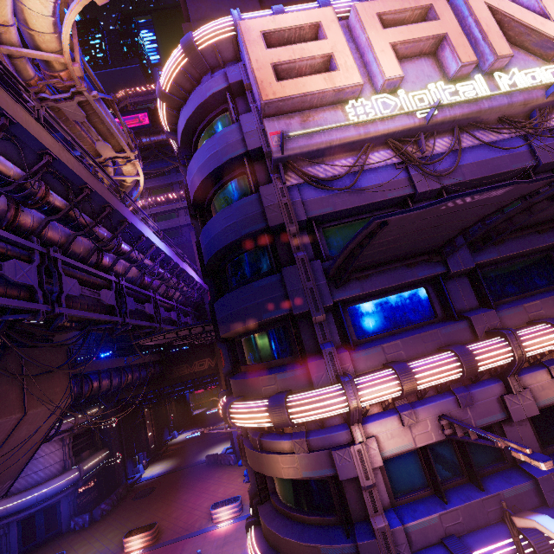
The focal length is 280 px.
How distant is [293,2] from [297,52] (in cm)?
893

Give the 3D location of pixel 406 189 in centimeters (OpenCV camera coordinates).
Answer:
(465, -316, 995)

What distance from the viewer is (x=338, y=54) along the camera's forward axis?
356 inches

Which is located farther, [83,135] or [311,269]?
[83,135]

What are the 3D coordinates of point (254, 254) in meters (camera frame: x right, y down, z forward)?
(-0.82, -0.85, 10.24)

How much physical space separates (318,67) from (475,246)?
8.04 m

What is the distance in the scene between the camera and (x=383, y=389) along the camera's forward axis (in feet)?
24.8

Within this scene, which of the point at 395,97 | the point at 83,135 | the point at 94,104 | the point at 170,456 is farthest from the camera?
the point at 170,456

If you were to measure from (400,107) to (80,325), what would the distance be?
15523 mm

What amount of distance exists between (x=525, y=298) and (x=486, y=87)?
7.49m

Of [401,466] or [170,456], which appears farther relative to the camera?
[170,456]

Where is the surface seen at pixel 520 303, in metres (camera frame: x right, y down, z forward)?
(8.14, 0.88, 9.26)

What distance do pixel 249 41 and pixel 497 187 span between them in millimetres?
8781

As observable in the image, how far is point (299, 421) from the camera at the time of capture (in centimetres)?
775

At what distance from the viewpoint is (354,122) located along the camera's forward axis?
8.59 meters

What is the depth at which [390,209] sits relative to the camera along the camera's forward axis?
1034cm

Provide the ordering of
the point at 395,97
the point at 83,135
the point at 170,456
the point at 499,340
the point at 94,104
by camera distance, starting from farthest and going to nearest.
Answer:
the point at 170,456 > the point at 83,135 > the point at 94,104 > the point at 395,97 > the point at 499,340

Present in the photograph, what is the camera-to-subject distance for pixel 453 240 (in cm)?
847

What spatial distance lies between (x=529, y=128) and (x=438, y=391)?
33.2ft

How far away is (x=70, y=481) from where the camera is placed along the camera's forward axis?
24.5m

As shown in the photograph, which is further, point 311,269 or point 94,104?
point 94,104

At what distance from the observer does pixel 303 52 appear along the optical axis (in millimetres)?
9016

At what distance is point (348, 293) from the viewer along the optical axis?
29.6 ft
